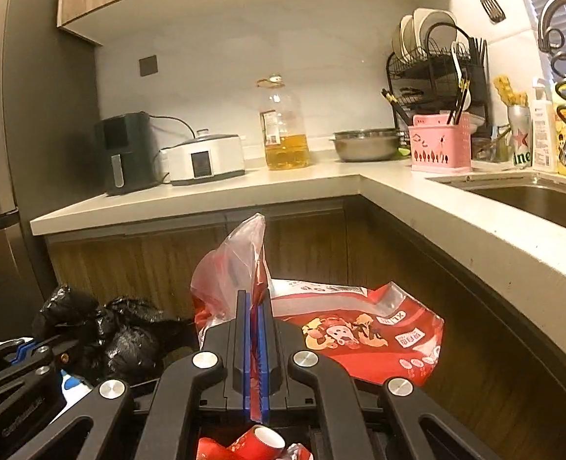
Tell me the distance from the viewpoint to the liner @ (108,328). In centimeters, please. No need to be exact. 16 cm
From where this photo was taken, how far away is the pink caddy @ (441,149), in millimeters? 601 mm
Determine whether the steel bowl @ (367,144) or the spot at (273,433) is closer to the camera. the spot at (273,433)
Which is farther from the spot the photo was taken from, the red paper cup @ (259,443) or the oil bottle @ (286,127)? the oil bottle
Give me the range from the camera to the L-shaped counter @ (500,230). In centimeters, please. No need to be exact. 22 cm
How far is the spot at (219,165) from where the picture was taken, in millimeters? 944 mm
